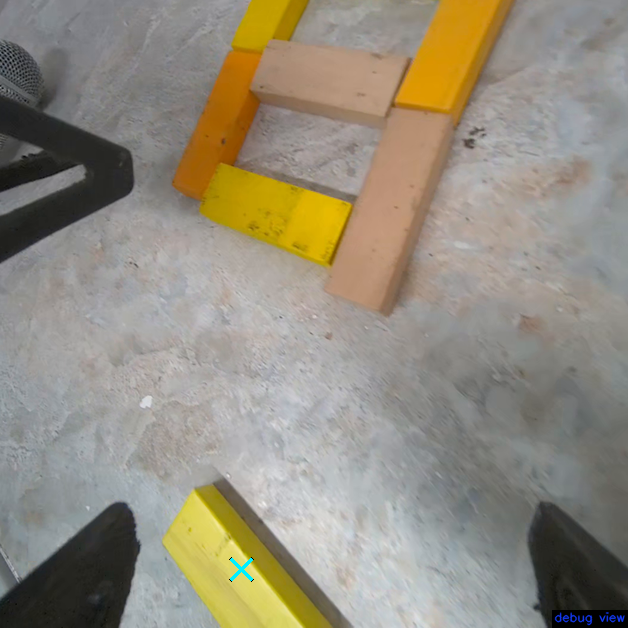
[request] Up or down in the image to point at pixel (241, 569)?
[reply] Down.
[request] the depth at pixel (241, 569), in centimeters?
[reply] Roughly 17.5 centimeters.
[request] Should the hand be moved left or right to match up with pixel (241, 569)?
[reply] Left.
